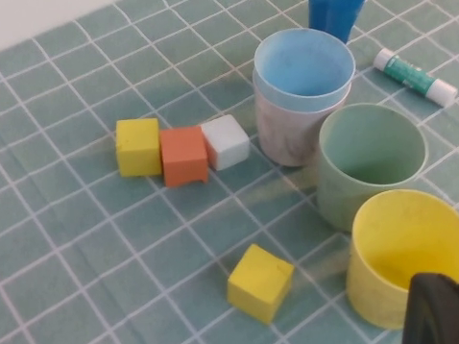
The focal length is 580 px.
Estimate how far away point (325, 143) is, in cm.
45.0
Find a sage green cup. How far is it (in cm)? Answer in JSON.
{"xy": [371, 164], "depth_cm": 48.6}
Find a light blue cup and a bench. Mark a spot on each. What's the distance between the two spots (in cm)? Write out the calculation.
Light blue cup: pixel (303, 65), depth ~ 48.5 cm
Bench: pixel (36, 267), depth ~ 44.9 cm
Gap across the image ~ 26.3 cm
Depth gap = 48.5 - 44.9 = 3.6 cm
Distance = sqrt(gap across the image**2 + depth gap**2) = sqrt(26.3**2 + 3.6**2) = 26.5 cm
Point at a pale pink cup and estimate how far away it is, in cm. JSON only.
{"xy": [290, 135], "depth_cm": 46.3}
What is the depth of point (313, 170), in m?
0.505
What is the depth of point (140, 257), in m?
0.453
